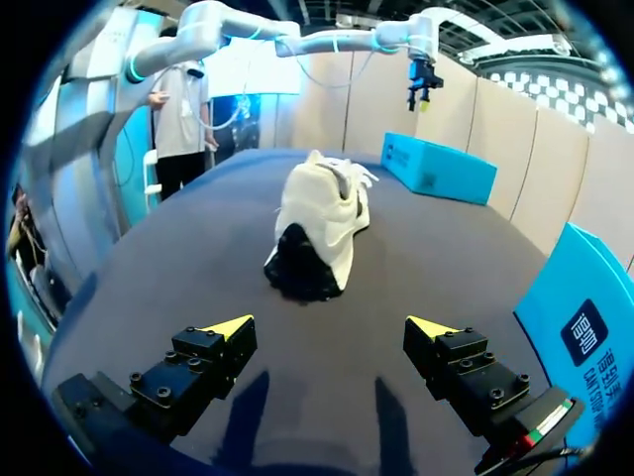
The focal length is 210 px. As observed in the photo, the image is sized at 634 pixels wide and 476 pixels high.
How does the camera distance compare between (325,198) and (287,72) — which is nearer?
(325,198)

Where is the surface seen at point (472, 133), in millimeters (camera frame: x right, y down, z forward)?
(1590, -1245, 1708)

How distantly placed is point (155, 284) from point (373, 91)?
2091mm

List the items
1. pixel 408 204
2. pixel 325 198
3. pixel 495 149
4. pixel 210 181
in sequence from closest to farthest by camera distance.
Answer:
1. pixel 325 198
2. pixel 408 204
3. pixel 210 181
4. pixel 495 149

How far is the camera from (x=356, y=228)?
11.98 inches

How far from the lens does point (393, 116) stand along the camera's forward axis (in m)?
1.626

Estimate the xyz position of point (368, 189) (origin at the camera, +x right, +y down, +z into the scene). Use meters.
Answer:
(0.093, -0.135, 0.503)

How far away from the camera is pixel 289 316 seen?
0.606ft

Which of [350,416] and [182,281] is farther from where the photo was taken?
[182,281]

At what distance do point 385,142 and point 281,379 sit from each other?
2.720 feet

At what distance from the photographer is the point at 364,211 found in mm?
319

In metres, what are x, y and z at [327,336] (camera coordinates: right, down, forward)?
(-0.003, 0.081, 0.171)

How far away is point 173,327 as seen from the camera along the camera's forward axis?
148 millimetres

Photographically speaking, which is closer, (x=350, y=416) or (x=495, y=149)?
(x=350, y=416)

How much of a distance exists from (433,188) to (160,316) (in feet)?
2.072

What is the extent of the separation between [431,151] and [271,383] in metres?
0.566

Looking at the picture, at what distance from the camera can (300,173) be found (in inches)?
6.22

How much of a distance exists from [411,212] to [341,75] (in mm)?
1893

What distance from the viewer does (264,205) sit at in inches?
14.99

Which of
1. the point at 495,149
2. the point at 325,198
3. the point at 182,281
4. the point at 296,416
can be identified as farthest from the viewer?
the point at 495,149

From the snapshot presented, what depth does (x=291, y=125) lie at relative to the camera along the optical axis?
1837mm

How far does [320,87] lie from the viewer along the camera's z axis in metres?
1.601

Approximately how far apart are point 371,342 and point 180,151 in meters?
1.392
